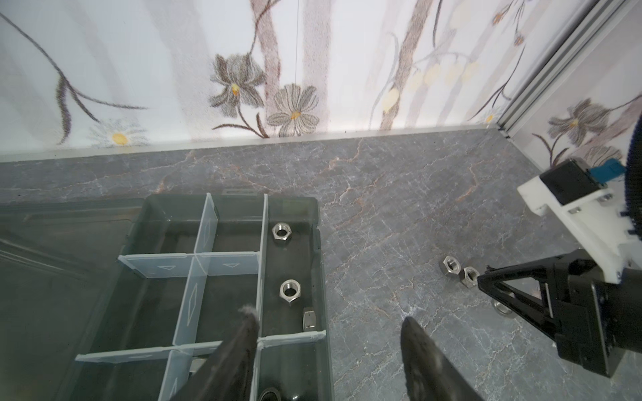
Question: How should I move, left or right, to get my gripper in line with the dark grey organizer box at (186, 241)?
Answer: Easy: left.

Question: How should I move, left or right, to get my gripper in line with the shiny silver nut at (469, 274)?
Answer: Easy: right.

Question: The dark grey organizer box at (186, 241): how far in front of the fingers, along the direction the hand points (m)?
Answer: Roughly 0.158 metres.

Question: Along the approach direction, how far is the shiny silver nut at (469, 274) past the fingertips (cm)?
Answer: That'd be 17.4 centimetres.

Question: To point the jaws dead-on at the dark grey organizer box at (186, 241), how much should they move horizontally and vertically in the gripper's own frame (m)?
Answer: Move the gripper 0.170 metres left and 0.079 metres down.

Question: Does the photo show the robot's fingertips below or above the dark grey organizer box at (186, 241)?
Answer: In the photo, the robot's fingertips are below the dark grey organizer box at (186, 241).

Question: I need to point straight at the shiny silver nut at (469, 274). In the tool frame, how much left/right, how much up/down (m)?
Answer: Aligning the claw with the shiny silver nut at (469, 274) in the gripper's own frame takes 0.201 metres right and 0.145 metres down.

